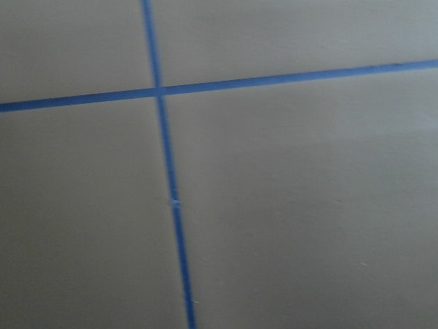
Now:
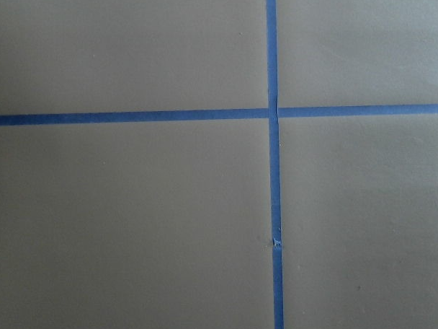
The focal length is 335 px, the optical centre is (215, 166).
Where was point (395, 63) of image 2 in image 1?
[262, 40]
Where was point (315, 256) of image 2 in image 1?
[208, 210]
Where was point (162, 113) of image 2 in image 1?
[64, 101]
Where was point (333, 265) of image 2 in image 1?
[224, 217]
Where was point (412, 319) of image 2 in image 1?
[298, 258]
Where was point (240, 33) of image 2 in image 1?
[123, 27]
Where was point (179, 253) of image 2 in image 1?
[92, 216]
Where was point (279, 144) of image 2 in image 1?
[167, 119]
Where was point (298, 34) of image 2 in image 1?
[173, 23]
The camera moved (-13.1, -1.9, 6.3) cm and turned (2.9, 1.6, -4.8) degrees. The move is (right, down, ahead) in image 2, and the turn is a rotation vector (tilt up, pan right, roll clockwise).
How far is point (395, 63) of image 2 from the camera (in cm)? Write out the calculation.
Match in image 1: (262, 40)
Lens distortion: small
With the camera's turn undone = (262, 40) rotated by (-2.9, -1.6, 4.8) degrees = (261, 63)
Shift in x = 261 − 395 = -134 px
Pixels from centre = 261 − 215 = 46 px
Depth = (focal length × move right − pixels from centre × move ahead) / shift = (335 × (-13.1) − 46 × 6.3) / (-134) = (-4388.5 − 289.8) / (-134) = -4678.3 / (-134) = 34.9 cm
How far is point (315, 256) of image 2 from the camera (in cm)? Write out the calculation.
Match in image 1: (208, 210)
Lens distortion: small
With the camera's turn undone = (208, 210) rotated by (-2.9, -1.6, 4.8) degrees = (194, 226)
Shift in x = 194 − 315 = -121 px
Pixels from centre = 194 − 215 = -21 px
Depth = (focal length × move right − pixels from centre × move ahead) / shift = (335 × (-13.1) − (-21) × 6.3) / (-121) = (-4388.5 − (-132.3)) / (-121) = -4256.2 / (-121) = 35.2 cm
